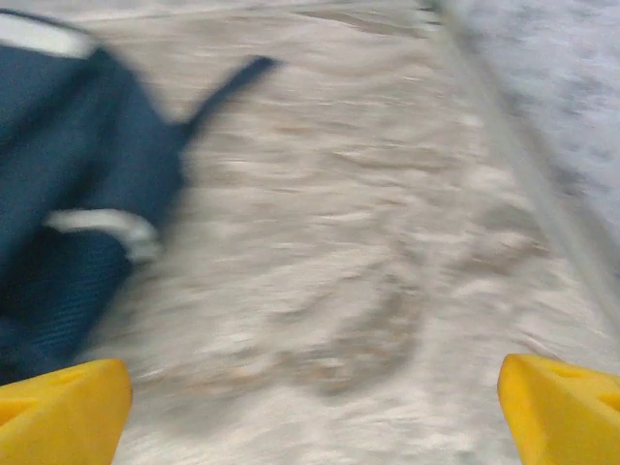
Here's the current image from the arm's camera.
1. Can you tell how far pixel 193,232 is from the camera?
A. 6.5 inches
B. 11.5 inches
B. 11.5 inches
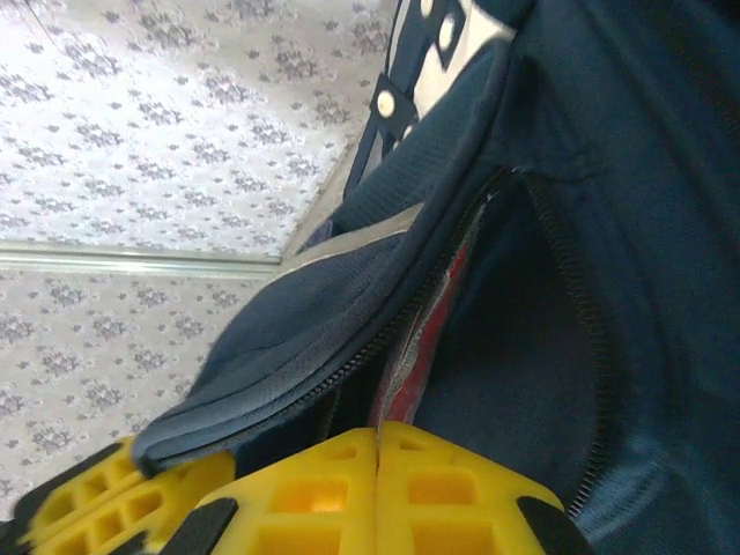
2. Can you tell how far pixel 65,382 is from the camera?
A. 100.5 inches
B. 52.8 inches
C. 14.5 inches
D. 27.7 inches
D. 27.7 inches
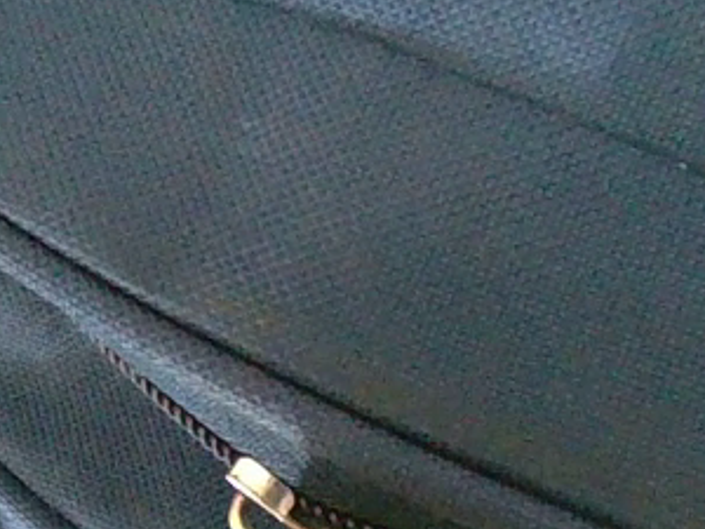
3. Can you tell how far pixel 184,337 is from the camera?
A. 3.4 inches
B. 0.9 inches
C. 1.8 inches
A. 3.4 inches
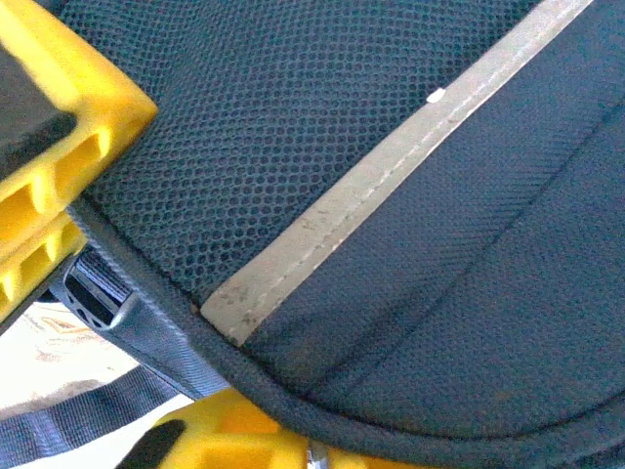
4. Can you tell how far pixel 194,158 is from the camera?
A. 1.8 inches
B. 1.0 inches
C. 3.0 inches
C. 3.0 inches
